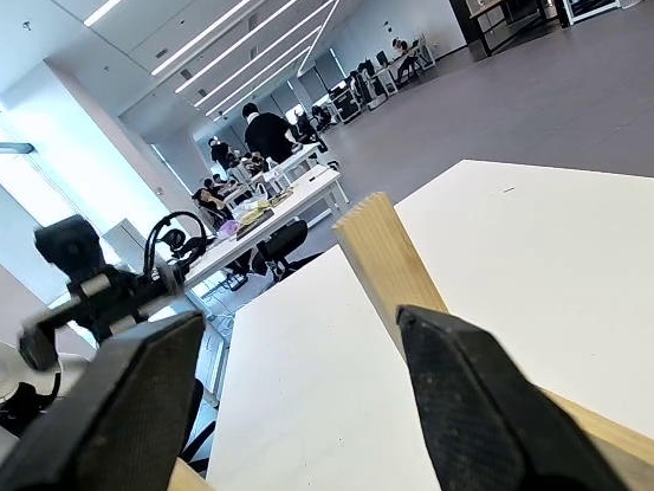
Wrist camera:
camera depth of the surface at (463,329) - 0.074 m
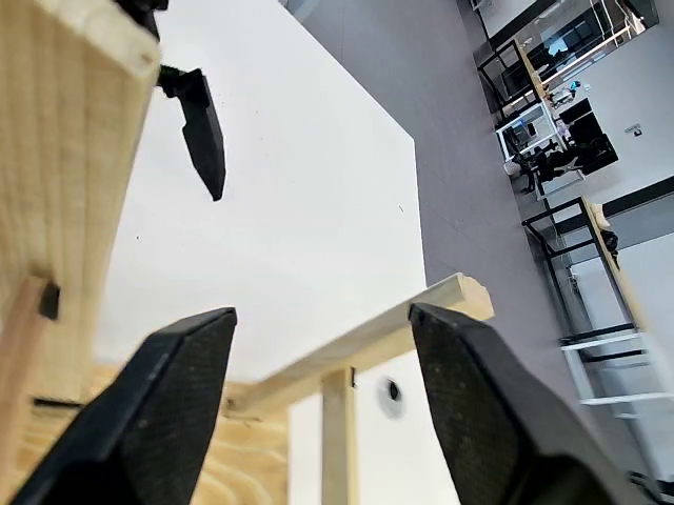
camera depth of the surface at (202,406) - 0.078 m
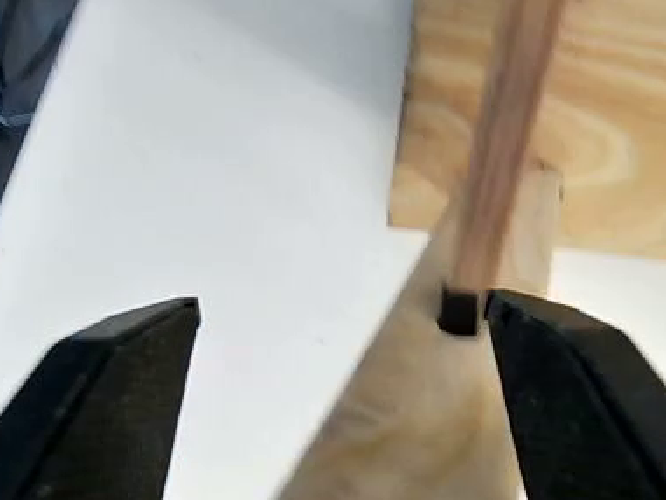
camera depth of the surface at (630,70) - 0.197 m
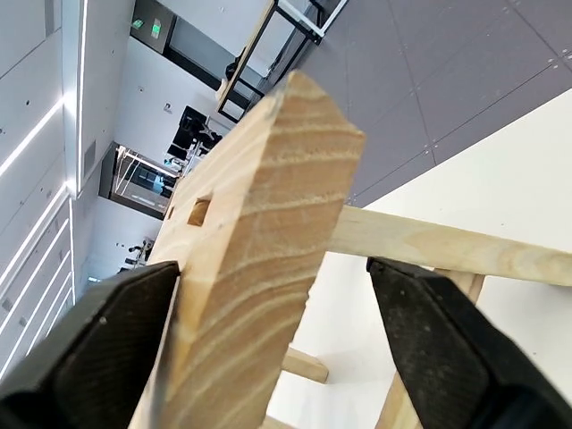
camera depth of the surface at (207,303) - 0.068 m
